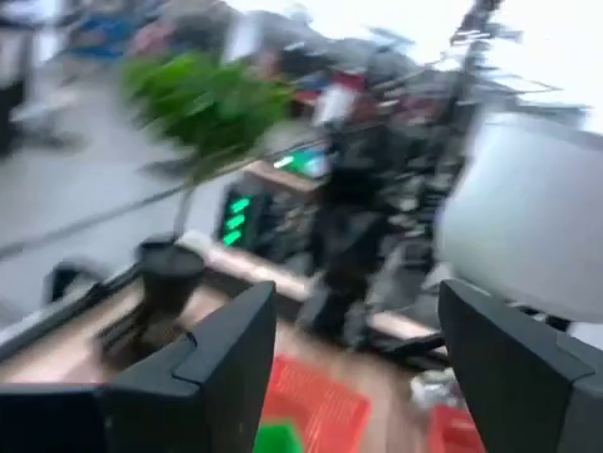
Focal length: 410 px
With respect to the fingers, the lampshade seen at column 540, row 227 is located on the right.
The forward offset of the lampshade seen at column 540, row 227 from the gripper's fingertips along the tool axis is 34.2cm.
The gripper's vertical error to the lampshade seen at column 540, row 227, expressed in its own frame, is 10.0cm down.
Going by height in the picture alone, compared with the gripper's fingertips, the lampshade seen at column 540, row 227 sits higher.
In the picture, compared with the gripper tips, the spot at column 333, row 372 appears lower.
